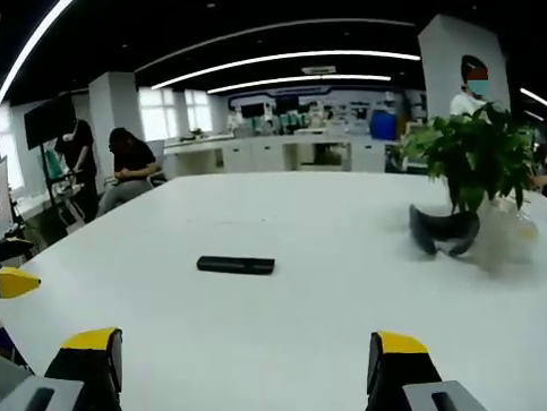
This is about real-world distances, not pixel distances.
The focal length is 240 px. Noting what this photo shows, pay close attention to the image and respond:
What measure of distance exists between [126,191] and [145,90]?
10.476 ft

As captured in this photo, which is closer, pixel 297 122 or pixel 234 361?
pixel 234 361

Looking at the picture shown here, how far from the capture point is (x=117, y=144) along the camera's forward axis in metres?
1.716

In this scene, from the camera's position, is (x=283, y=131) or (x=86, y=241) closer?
(x=86, y=241)

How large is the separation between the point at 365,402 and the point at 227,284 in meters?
0.292

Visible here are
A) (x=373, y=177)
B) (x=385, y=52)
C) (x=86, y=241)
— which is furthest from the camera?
(x=385, y=52)

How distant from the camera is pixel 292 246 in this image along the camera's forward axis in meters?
0.505

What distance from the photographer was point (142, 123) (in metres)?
3.478

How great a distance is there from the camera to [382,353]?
78 mm

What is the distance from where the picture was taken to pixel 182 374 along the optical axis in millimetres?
218

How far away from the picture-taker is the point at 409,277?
365mm

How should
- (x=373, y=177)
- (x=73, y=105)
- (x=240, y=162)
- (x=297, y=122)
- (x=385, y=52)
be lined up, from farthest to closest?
(x=297, y=122)
(x=385, y=52)
(x=240, y=162)
(x=73, y=105)
(x=373, y=177)

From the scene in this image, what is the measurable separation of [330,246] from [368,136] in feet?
8.845

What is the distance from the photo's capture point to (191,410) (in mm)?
172

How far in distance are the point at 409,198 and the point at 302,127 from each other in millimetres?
4287

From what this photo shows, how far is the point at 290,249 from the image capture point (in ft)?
1.607

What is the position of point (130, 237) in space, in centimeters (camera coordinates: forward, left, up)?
(59.1, 40.5, -8.8)

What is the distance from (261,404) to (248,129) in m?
5.000

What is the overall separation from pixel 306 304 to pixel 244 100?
17.852ft

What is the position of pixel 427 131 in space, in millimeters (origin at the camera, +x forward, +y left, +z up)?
(507, -404, 193)

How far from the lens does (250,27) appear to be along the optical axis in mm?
2791

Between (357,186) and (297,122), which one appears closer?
(357,186)

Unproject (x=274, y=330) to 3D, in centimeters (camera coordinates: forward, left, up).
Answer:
(29.2, -0.5, -16.7)
